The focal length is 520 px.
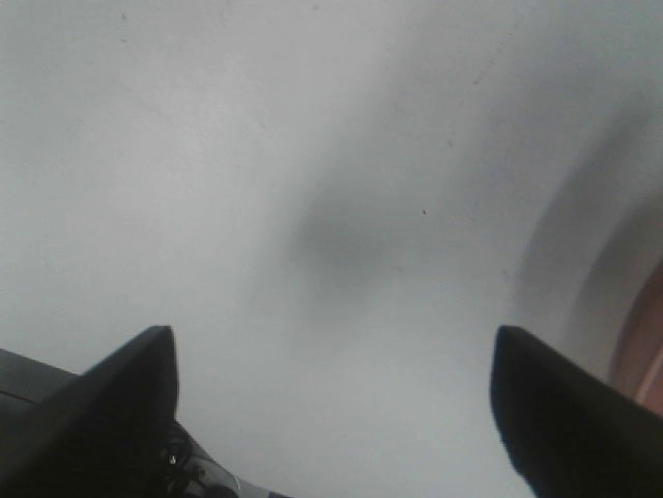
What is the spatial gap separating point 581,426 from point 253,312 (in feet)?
0.441

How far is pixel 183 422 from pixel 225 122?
0.412 feet

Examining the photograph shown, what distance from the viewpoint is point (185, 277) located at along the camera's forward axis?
0.197m

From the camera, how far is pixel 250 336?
0.667ft

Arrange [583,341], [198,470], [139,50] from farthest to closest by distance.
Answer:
[198,470], [583,341], [139,50]

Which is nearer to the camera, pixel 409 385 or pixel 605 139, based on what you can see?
pixel 605 139

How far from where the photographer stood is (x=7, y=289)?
20.2cm

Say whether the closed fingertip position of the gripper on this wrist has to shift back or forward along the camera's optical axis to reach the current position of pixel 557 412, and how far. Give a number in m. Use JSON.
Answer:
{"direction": "back", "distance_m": 0.027}

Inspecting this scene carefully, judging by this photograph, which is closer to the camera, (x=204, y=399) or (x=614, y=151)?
(x=614, y=151)

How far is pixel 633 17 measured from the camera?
0.165 meters

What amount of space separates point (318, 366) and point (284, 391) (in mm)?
18

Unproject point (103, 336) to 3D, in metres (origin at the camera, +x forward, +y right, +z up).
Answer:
(0.206, -0.090, -0.043)

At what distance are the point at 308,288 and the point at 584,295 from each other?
0.102m

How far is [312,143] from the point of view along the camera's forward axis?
0.592 ft

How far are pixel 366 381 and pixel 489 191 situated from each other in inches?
3.47

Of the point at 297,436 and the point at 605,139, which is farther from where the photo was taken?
the point at 297,436

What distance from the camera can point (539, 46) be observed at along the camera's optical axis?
16.9 centimetres

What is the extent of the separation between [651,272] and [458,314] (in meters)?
0.070

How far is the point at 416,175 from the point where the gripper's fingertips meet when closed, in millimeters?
85

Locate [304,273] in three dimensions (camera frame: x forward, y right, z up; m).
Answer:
(0.194, -0.010, -0.017)

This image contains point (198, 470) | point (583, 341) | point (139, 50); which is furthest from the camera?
point (198, 470)

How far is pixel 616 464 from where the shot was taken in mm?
76

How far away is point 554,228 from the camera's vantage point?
185 mm

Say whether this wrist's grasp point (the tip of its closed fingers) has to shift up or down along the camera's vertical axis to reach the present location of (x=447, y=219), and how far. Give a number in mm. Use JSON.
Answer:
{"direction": "up", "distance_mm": 35}

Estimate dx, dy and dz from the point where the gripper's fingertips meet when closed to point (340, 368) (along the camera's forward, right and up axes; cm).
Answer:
(8.5, 0.3, -2.4)

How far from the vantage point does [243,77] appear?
0.175m

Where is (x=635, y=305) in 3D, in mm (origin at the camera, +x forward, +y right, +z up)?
(192, 112, -28)
